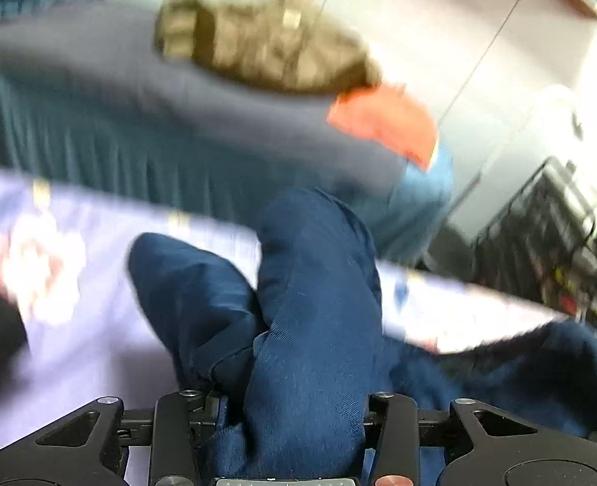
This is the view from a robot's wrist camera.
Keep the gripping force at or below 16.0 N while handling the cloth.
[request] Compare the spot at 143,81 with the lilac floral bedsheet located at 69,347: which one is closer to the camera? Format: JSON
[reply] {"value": "lilac floral bedsheet located at 69,347"}
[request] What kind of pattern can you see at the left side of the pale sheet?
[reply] A pinkish flower print
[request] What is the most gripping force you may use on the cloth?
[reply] You may use at most 16.0 N of gripping force.
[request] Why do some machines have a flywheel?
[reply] A flywheel stores rotational energy and helps keep the machine's speed steady.
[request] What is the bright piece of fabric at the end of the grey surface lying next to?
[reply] A brownish, patterned bundle of cloth
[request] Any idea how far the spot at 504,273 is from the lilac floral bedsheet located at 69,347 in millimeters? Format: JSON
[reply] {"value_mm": 1371}
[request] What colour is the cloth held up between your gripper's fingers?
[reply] The cloth is dark navy blue.
